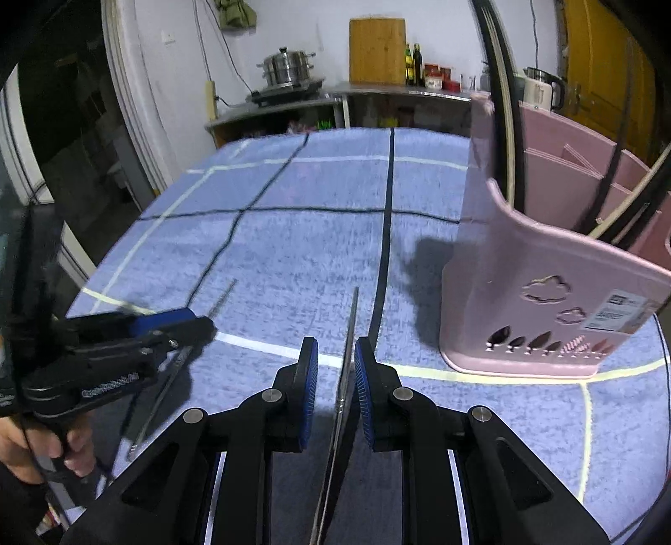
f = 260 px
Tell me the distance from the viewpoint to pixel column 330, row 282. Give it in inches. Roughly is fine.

8

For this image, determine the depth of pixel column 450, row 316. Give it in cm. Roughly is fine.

15

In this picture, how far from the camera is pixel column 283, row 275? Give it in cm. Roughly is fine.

21

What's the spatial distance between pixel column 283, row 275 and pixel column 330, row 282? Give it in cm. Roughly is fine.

4

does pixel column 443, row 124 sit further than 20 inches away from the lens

Yes

